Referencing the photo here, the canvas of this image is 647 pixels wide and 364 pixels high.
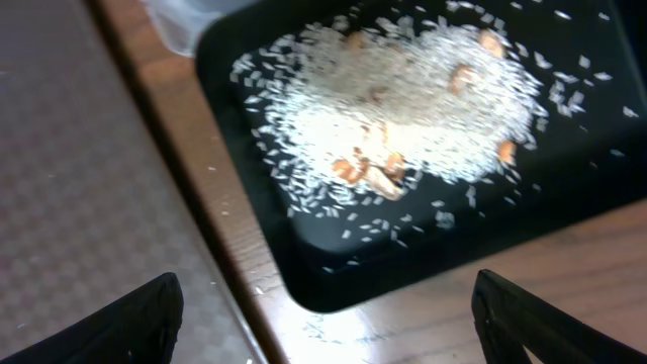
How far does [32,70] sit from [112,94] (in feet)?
0.21

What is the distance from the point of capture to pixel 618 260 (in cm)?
22.2

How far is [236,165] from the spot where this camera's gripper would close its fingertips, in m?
0.12

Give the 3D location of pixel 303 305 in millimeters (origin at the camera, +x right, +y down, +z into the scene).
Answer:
(-10, 75, 197)

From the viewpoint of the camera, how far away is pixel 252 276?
0.24m

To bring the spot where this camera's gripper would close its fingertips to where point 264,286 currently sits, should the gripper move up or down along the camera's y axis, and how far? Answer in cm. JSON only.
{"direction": "down", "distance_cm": 4.3}

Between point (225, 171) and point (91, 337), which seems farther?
point (225, 171)

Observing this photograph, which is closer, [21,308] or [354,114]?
[354,114]

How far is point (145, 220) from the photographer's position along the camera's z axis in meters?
0.24

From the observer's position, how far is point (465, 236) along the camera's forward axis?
0.22m

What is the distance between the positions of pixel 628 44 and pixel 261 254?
0.28 metres

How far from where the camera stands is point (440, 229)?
225mm

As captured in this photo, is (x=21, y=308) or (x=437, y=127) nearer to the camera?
(x=437, y=127)

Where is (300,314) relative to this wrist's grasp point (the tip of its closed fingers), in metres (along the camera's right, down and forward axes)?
(-0.014, 0.065, 0.147)

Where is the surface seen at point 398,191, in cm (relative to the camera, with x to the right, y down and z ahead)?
(5.4, 0.8, 22.4)

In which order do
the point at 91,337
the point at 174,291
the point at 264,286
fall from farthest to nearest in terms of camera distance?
the point at 264,286 → the point at 174,291 → the point at 91,337

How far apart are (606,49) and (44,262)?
42.4 centimetres

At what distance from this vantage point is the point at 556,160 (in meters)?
0.22

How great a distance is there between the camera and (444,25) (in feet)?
0.70

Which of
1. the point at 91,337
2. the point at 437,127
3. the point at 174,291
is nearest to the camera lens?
the point at 91,337

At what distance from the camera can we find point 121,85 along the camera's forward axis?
0.23 m

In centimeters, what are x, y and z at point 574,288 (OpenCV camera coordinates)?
(17.7, 7.5, 22.6)

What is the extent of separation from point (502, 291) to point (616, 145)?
0.21m

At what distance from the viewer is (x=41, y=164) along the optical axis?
0.24 metres

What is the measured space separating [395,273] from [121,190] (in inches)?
8.03

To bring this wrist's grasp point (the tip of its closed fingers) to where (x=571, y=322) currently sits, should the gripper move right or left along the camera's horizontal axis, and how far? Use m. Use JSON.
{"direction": "right", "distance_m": 0.050}

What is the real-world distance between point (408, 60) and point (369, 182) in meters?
0.09
